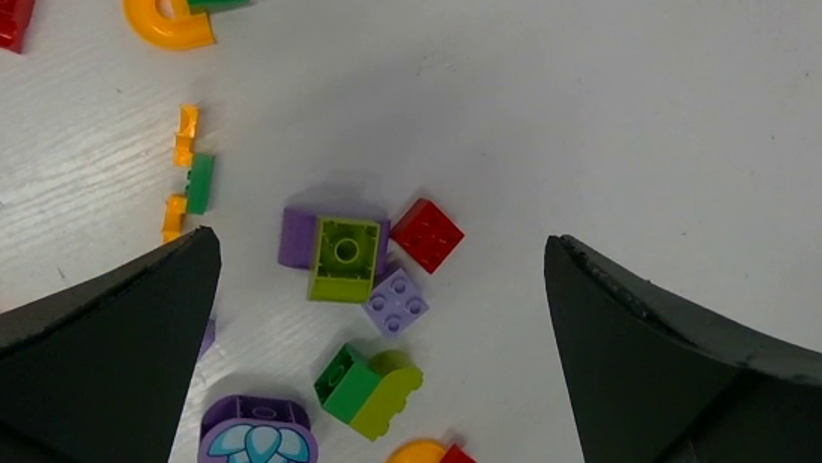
Someone named the side of the red square that the orange arch is on and got it wrong. Which side did they name, right or left?
right
If I push the orange arch from its right side, will it move away from the centre or toward the centre of the photo?
away from the centre
If a loop walks image rows from top to bottom, which of the orange arch or the loose legos does it hit first?
the orange arch
